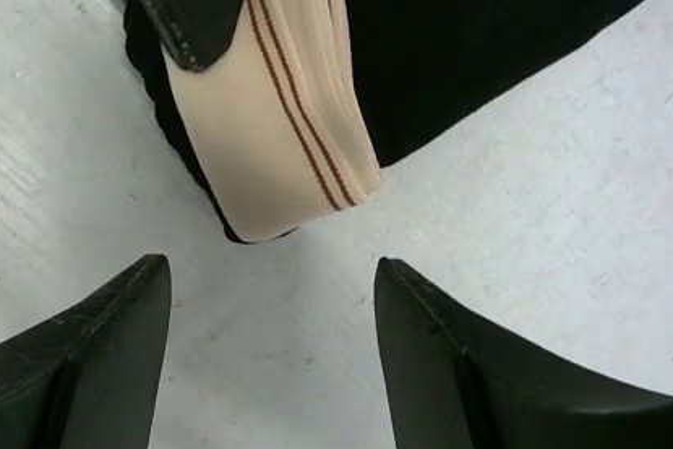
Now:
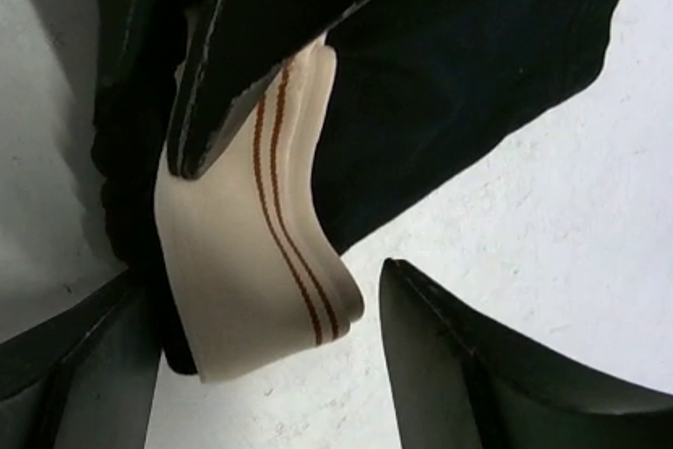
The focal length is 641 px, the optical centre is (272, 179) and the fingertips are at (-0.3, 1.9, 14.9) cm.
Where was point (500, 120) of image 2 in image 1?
[591, 1]
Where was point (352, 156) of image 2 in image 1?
[399, 54]
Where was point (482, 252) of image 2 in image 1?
[623, 156]
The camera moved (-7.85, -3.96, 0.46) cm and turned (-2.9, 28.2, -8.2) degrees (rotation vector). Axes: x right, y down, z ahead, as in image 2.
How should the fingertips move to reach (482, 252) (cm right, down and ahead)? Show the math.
In image 1: (623, 156)
Lens distortion: small
Without the rotation = (623, 156) rotated by (2.9, -28.2, 8.2) degrees = (281, 151)
Disparity in x = 281 − 482 = -201 px
Pixels from centre = 281 − 272 = 9 px
Depth = (focal length × move right − pixels from centre × move ahead) ÷ disparity = (641 × (-7.85) − 9 × 0.46) ÷ (-201) = (-5031.85 − 4.14) ÷ (-201) = -5035.99 ÷ (-201) = 25.1 cm
Right of the camera = (x − centre x) × depth ÷ focal length = (482 − 272) × 25.1 ÷ 641 = 8.2 cm
Down from the camera = (y − centre y) × depth ÷ focal length = (252 − 179) × 25.1 ÷ 641 = 2.9 cm
Offset = (right, down, depth) − fingertips = (8.2, 2.9, 25.1) − (-0.3, 1.9, 14.9) = (8.5, 1.0, 10.2) cm
Between the fingers? no
